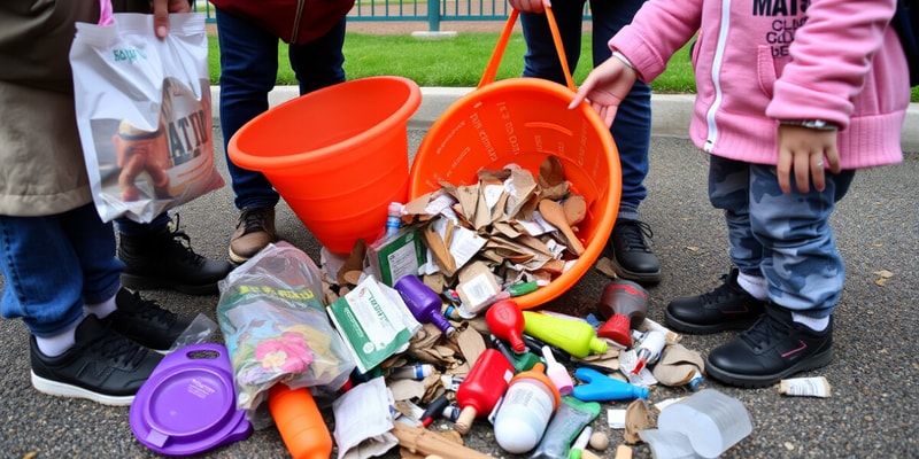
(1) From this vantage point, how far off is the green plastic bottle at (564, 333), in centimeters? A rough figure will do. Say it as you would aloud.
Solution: one hundred thirty-two centimetres
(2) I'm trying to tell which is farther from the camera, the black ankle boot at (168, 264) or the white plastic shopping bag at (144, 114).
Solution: the black ankle boot
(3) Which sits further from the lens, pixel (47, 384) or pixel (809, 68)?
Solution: pixel (47, 384)
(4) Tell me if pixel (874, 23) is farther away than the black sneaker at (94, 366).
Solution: no
